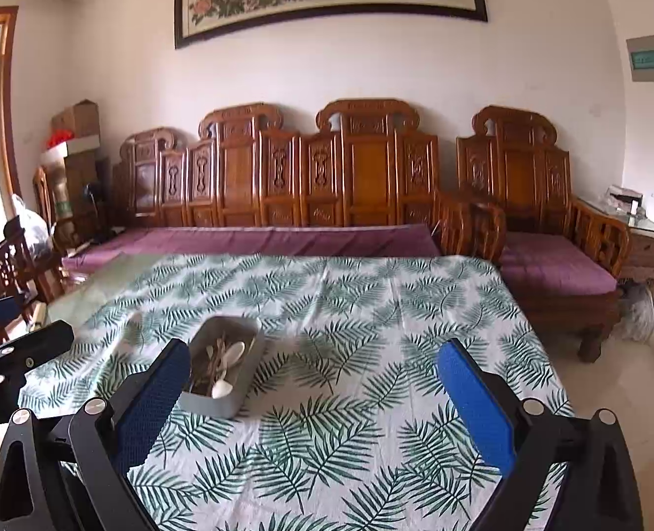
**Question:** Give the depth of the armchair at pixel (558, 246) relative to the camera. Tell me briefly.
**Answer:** Roughly 44.6 inches.

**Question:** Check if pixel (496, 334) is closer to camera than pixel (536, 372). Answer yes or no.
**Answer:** No.

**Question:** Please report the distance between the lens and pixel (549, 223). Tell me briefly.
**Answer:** Roughly 51.0 inches from the viewpoint.

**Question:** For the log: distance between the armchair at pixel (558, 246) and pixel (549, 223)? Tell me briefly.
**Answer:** It comes to 8.9 inches.

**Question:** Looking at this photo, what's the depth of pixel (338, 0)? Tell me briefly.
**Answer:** 44.7 inches or so.

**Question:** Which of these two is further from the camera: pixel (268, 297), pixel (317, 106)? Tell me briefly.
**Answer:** Pixel (317, 106), I'd say.

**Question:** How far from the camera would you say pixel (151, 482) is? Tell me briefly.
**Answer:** Looks like 11.3 inches.

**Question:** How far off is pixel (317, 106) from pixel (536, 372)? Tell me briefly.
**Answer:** Somewhere around 58.3 inches.

